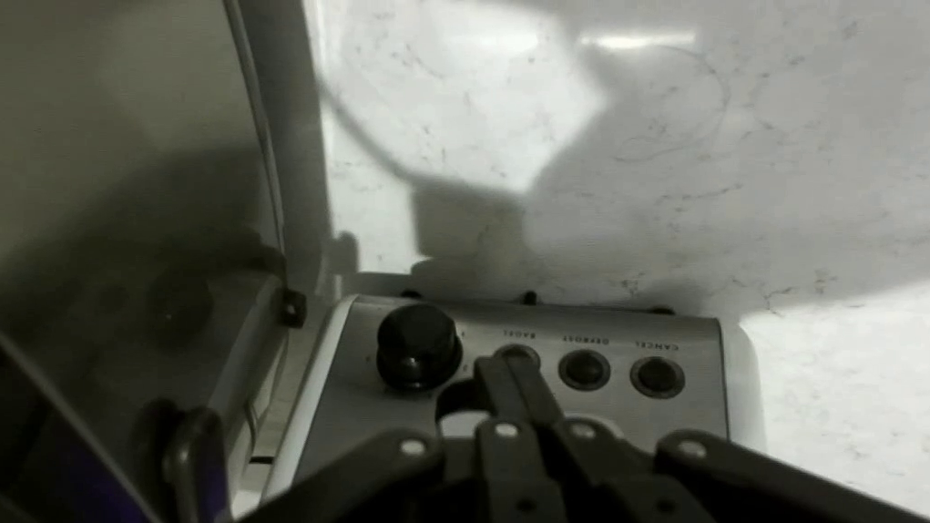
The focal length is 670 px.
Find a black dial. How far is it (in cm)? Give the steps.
Location: (418, 353)
Edge pixels: (419, 303), (419, 389)
Span in the image = 389 − 303 = 86 px
True span ≈ 3.0 cm
Depth = focal length × true span ÷ span in the image = 670 × 3.0 ÷ 86 = 23.4 cm
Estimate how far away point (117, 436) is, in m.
0.132
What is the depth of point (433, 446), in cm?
12.1
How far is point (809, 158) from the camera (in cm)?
19.5
